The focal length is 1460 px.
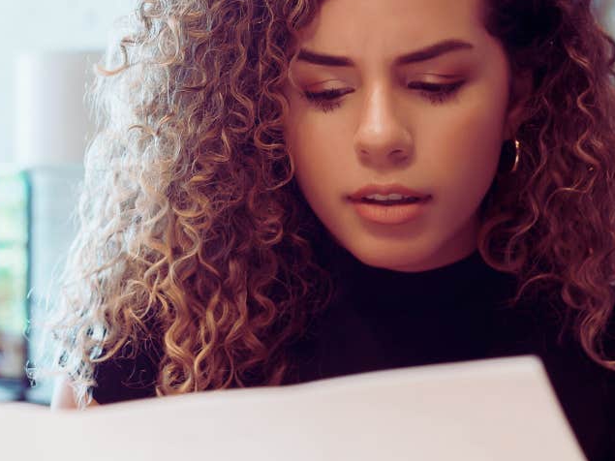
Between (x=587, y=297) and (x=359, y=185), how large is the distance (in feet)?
0.78

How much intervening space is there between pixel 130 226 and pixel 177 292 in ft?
0.36

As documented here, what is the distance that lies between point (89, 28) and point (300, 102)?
3.10 m

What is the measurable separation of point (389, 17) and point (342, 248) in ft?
0.69

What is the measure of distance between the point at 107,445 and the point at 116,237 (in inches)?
31.1

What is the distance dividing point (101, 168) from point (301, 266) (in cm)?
25

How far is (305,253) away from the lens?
47.5 inches

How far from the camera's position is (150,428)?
0.44m

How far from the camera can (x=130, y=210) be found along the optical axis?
1.26 meters

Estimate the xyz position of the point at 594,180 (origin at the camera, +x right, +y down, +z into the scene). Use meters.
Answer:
(0.24, -0.04, 1.25)

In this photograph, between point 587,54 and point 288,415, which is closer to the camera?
point 288,415

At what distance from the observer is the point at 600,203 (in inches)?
49.4

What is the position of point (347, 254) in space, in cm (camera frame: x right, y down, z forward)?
(3, 2, 122)

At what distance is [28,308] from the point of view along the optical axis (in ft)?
11.9

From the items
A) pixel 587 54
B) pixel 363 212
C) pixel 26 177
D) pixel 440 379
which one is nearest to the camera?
pixel 440 379

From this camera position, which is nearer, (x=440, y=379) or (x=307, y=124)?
(x=440, y=379)

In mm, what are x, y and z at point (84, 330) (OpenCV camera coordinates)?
(-187, 84, 1217)

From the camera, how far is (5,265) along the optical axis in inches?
142

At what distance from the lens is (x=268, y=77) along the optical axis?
1166 mm

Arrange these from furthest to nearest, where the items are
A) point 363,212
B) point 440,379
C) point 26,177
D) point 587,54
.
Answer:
point 26,177, point 587,54, point 363,212, point 440,379

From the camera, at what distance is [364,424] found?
0.41m

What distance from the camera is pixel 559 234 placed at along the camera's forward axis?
1215mm

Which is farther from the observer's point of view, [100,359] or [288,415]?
[100,359]
